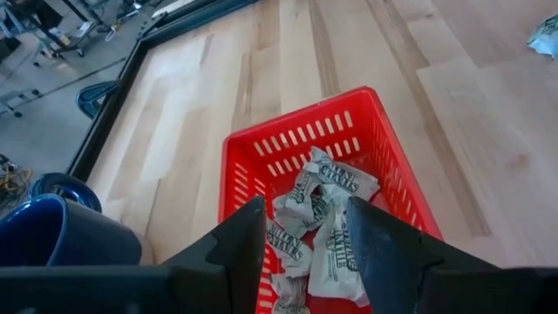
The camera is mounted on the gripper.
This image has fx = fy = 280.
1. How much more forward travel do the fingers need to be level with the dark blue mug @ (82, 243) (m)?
approx. 0.058m
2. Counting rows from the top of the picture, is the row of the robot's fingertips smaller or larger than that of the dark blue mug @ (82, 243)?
smaller
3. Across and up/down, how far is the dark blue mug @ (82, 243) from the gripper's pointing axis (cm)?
left 14.2cm and down 6.0cm
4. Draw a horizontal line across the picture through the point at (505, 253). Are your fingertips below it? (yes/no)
no
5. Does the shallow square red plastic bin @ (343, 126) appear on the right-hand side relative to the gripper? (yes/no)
yes
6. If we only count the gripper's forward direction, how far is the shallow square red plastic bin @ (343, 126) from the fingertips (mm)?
approx. 102mm
